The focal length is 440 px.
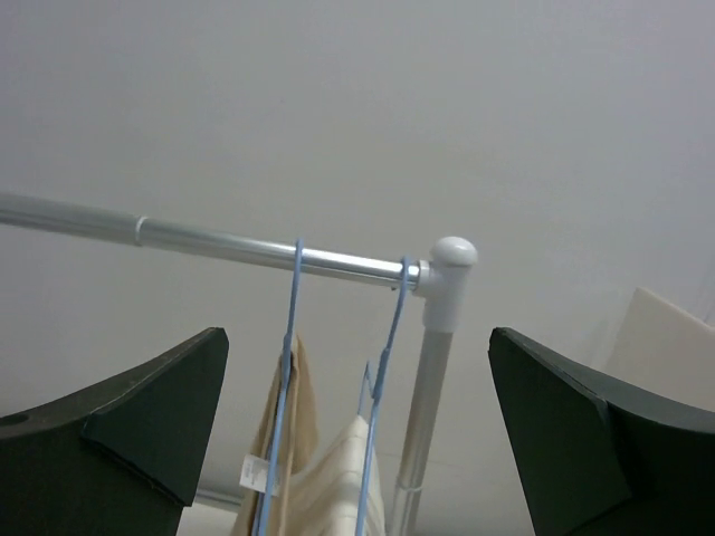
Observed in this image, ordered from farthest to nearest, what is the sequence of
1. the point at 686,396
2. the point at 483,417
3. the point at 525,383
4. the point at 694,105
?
the point at 483,417 → the point at 694,105 → the point at 686,396 → the point at 525,383

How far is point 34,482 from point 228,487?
868mm

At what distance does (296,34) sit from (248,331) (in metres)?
0.461

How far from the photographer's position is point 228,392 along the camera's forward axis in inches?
30.43

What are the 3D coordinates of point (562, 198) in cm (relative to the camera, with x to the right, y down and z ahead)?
(28.5, -10.9, 63.4)

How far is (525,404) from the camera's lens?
0.386 ft

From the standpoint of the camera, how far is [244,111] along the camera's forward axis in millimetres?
637

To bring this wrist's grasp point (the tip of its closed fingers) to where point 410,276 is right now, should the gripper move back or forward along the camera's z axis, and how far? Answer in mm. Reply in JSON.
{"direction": "forward", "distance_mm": 140}

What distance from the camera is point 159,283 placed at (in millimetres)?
732

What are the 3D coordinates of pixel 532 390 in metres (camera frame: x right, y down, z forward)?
(0.043, 0.030, 0.113)

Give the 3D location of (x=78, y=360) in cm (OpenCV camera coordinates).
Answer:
(-51.9, 15.7, 78.6)

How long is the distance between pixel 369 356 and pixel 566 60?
52.2 centimetres

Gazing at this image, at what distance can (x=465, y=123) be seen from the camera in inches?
24.27

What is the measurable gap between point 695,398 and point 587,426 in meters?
0.562

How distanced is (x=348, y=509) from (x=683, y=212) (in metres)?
0.616

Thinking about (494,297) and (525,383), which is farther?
(494,297)

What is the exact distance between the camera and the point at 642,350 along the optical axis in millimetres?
619

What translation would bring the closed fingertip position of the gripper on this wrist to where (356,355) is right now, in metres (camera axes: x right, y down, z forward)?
(-0.012, 0.115, 0.586)

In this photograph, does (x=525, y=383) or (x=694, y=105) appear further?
(x=694, y=105)

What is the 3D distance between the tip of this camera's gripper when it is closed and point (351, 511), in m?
0.247

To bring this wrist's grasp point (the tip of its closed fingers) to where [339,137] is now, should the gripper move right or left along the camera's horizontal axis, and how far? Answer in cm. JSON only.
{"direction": "left", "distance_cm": 3.6}

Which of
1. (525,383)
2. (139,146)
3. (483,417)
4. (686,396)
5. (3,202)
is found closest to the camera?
(525,383)

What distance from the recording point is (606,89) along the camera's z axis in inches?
23.31

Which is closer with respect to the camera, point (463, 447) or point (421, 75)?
point (421, 75)

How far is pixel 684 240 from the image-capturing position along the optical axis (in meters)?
0.637

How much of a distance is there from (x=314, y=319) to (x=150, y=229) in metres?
0.460

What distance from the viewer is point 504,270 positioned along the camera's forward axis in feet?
2.205
